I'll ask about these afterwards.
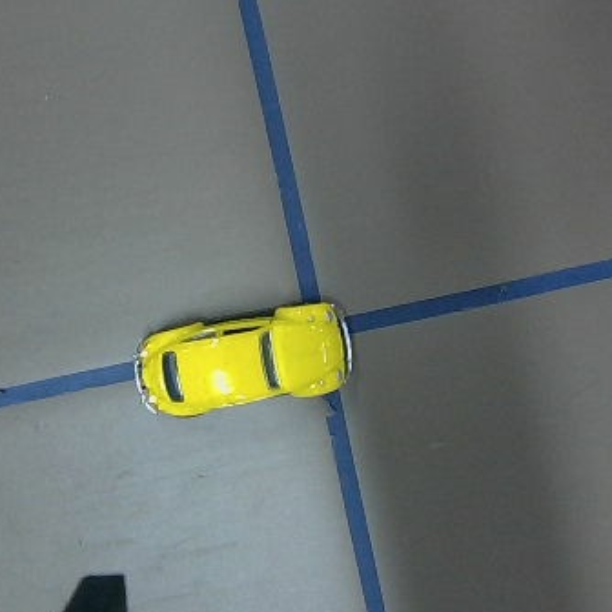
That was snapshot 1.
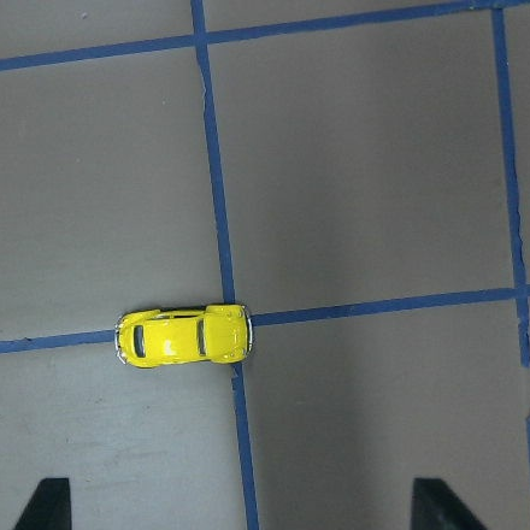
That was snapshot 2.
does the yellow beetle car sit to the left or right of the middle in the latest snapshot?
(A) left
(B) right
A
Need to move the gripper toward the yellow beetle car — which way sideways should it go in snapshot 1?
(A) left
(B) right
A
